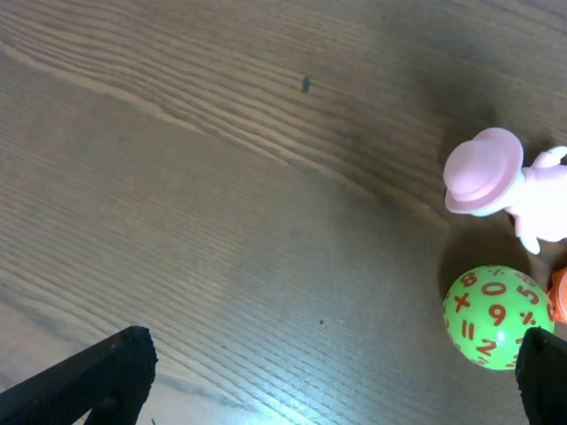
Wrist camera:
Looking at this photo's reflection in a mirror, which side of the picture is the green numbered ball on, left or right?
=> left
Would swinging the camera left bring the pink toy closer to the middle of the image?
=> no
